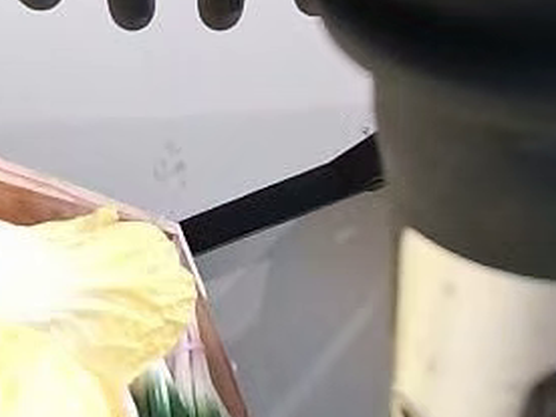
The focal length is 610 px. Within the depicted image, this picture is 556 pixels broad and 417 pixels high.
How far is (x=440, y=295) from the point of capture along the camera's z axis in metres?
0.073

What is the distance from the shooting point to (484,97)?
0.182 feet

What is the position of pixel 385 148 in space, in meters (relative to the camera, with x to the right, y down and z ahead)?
(0.012, -0.007, 0.070)

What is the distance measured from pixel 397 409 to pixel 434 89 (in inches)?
1.98

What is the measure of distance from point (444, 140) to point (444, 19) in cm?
1.2

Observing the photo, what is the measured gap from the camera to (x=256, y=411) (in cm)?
51.4

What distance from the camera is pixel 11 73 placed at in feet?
1.901

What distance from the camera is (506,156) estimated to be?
0.193 feet

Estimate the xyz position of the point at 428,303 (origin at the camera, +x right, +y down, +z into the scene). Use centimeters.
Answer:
(1.7, 1.1, 7.5)

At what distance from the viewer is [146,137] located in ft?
1.856

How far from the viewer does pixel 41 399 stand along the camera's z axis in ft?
0.489

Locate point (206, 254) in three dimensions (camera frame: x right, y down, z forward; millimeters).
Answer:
(-65, 41, 550)

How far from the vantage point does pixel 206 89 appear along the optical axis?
1.909ft

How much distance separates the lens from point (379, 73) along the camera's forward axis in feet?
0.205
